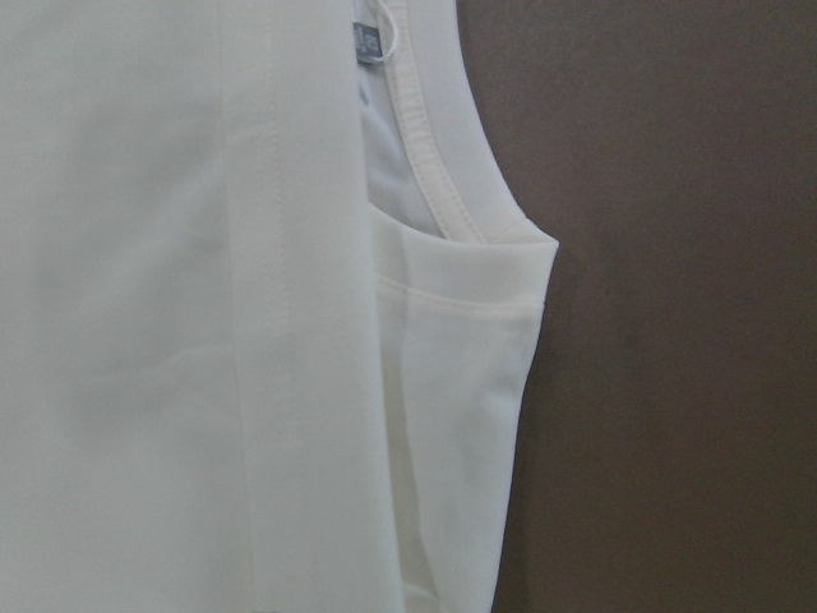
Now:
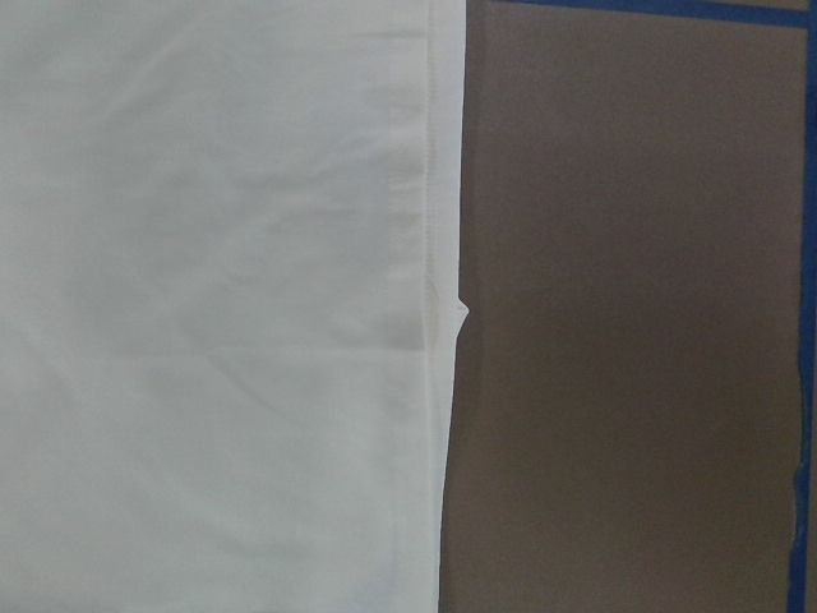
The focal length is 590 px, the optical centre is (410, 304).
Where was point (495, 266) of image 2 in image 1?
[586, 172]
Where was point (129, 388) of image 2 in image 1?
[56, 432]
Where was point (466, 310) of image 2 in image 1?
[552, 244]
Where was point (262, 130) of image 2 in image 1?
[214, 30]
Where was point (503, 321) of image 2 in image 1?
[612, 252]
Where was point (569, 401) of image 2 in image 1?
[739, 362]
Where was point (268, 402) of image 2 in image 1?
[269, 426]
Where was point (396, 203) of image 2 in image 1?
[422, 102]
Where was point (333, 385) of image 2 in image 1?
[365, 385]
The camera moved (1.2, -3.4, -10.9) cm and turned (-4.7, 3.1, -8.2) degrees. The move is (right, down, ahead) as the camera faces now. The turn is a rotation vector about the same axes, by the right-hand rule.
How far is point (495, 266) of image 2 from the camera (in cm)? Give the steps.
In image 1: (586, 172)
Lens distortion: small
Without the rotation = (586, 172) rotated by (4.7, -3.1, 8.2) degrees = (575, 147)
Shift in y = 147 − 266 = -119 px
Pixels from centre = 147 − 304 = -157 px
Depth = (focal length × move down − pixels from centre × move ahead) / shift = (590 × (-3.4) − (-157) × (-10.9)) / (-119) = (-2006 − 1711.3) / (-119) = -3717.3 / (-119) = 31.2 cm
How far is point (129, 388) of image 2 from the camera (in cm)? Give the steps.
In image 1: (56, 432)
Lens distortion: small
Without the rotation = (56, 432) rotated by (4.7, -3.1, 8.2) degrees = (4, 331)
Shift in x = 4 − 129 = -125 px
Pixels from centre = 4 − 410 = -406 px
Depth = (focal length × move right − pixels from centre × move ahead) / shift = (590 × 1.2 − (-406) × (-10.9)) / (-125) = (708 − 4425.4) / (-125) = -3717.4 / (-125) = 29.7 cm
